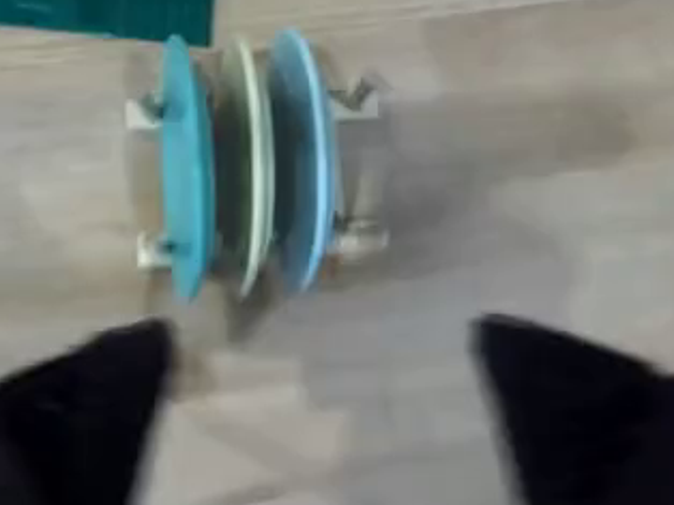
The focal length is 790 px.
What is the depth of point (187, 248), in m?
0.330
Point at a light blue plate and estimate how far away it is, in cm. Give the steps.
Pixel: (187, 134)
Edge pixels: (187, 48), (187, 299)
Span in the image = 299 − 48 = 251 px
True span ≈ 10.3 cm
Depth = focal length × true span ÷ span in the image = 790 × 10.3 ÷ 251 = 32.4 cm
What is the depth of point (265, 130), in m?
0.293
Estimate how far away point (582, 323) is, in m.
0.432
